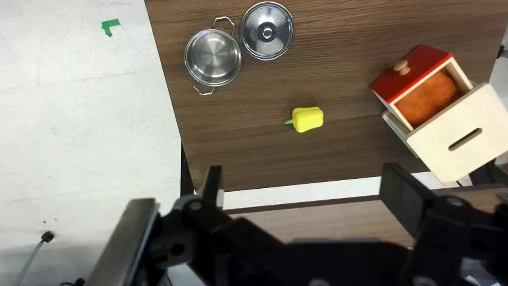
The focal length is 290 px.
Q1. What is the distance between the camera and the open drawer (centimetres)? No need to be exact. Return JSON.
A1. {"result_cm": 49}

Q2. 10 cm wide hole, the yellow toy pepper pass or not
Return JSON.
A2. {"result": true}

Q3. In the actual world, the yellow toy pepper near (307, 119) is how far from the open drawer near (417, 68) (centimetres)? No need to be exact. Return JSON.
A3. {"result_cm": 20}

Q4. What distance is the yellow toy pepper from the camera at (centimetres)? No need to be exact. Return JSON.
A4. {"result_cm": 57}

